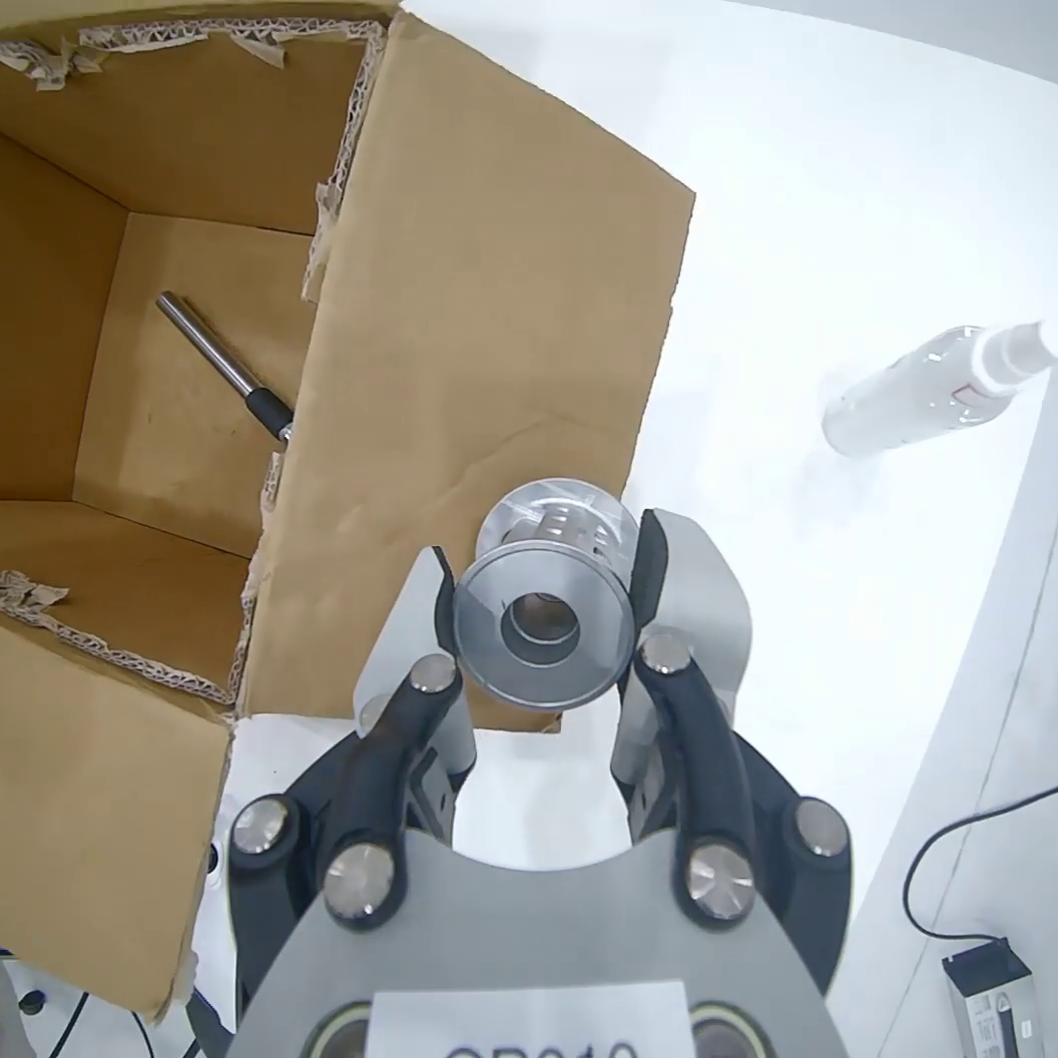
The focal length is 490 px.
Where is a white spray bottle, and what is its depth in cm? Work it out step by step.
Position in the image: (938, 392)
Edge pixels: (930, 340), (973, 427)
Apparent size = √((973 - 930)² + (427 - 340)²) = 97 px
Physical size ≈ 3.7 cm
Distance from the camera = focal length × physical size / apparent size = 490 × 3.7 / 97 = 18.7 cm
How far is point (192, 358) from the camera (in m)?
0.33
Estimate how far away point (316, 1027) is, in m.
0.05
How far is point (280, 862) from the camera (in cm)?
6.2
